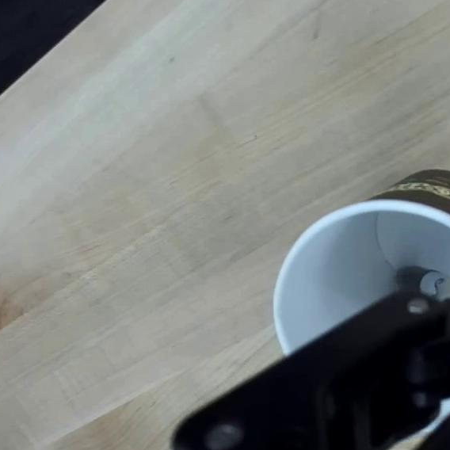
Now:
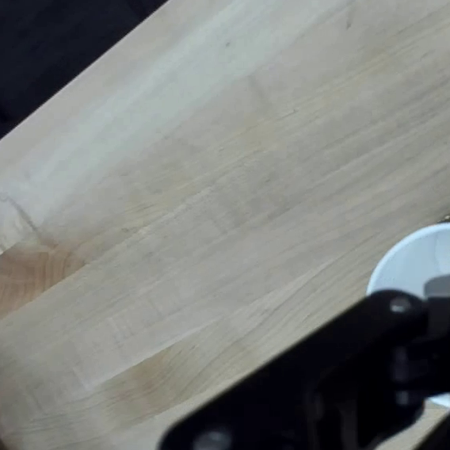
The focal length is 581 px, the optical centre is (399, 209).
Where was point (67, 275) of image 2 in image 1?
[4, 325]
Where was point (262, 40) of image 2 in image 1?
[213, 53]
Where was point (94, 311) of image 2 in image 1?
[39, 364]
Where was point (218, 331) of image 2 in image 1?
[181, 385]
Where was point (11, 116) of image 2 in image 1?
out of view
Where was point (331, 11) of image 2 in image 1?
[294, 18]
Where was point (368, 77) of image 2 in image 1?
[341, 96]
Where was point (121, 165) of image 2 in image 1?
[56, 202]
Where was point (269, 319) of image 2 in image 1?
[239, 372]
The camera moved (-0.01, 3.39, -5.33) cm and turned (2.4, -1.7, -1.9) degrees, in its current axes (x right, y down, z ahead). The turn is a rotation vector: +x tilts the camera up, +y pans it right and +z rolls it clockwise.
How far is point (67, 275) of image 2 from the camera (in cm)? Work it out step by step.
In image 1: (4, 325)
Lens distortion: small
With the camera's turn undone = (4, 325) rotated by (-2.4, 1.7, 1.9) degrees = (21, 335)
Parallax in y = 335 - 275 = 60 px
Pixels from centre = 335 - 209 = 126 px
Depth = (focal length × move down - pixels from centre × move ahead) / parallax = (581 × 3.39 - 126 × (-5.33)) / 60 = (1969.59 - (-671.58)) / 60 = 2641.17 / 60 = 44.0 cm
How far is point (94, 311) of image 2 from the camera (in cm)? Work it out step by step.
In image 1: (39, 364)
Lens distortion: small
With the camera's turn undone = (39, 364) rotated by (-2.4, 1.7, 1.9) degrees = (53, 376)
Parallax in y = 376 - 311 = 65 px
Pixels from centre = 376 - 209 = 167 px
Depth = (focal length × move down - pixels from centre × move ahead) / parallax = (581 × 3.39 - 167 × (-5.33)) / 65 = (1969.59 - (-890.11)) / 65 = 2859.7 / 65 = 44.0 cm
